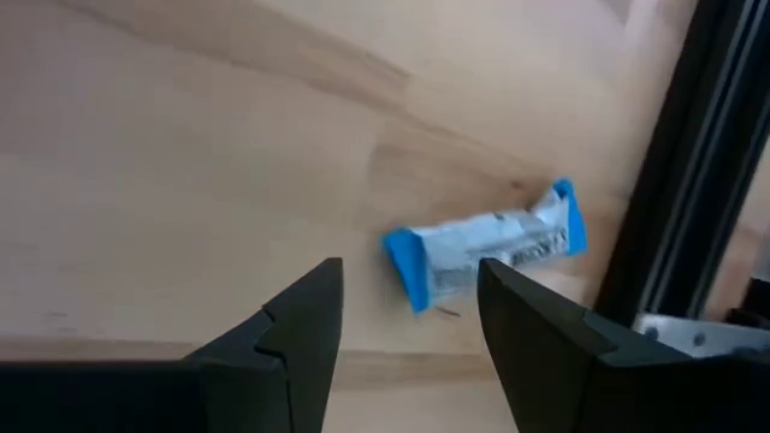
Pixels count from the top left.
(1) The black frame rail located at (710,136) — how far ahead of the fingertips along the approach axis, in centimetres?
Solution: About 11.4 centimetres
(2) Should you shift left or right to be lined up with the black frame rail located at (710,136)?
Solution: Right
